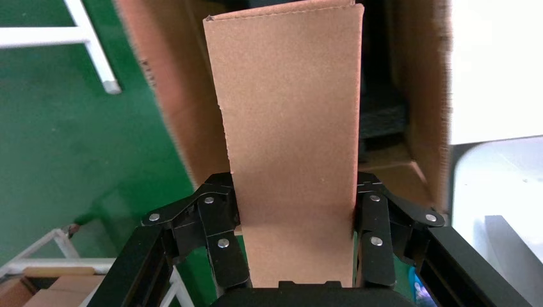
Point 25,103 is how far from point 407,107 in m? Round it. It's about 2.0 meters.
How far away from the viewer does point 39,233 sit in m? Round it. The depth is 2.2 meters.
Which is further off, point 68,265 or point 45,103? That's point 45,103.
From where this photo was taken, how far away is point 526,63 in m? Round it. Close to 0.4 meters.
